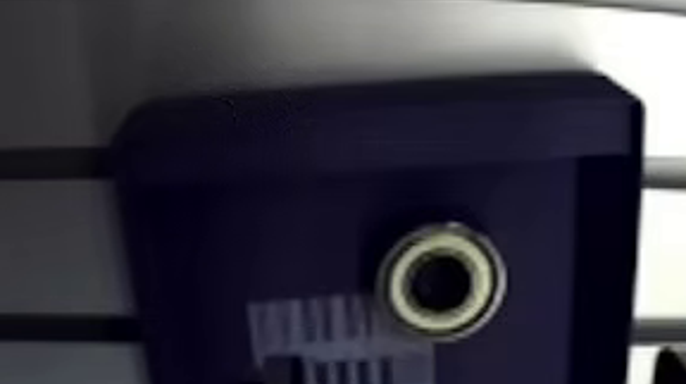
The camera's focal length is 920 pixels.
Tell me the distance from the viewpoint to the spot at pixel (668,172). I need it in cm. Looks like 25cm.
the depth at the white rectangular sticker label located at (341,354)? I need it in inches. The depth is 10in.
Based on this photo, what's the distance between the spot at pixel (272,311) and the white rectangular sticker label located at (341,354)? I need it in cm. It's about 2cm.
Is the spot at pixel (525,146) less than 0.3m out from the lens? yep
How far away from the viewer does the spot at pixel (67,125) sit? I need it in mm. Looks like 234mm.
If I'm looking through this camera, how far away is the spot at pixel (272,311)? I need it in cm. That's 25cm.
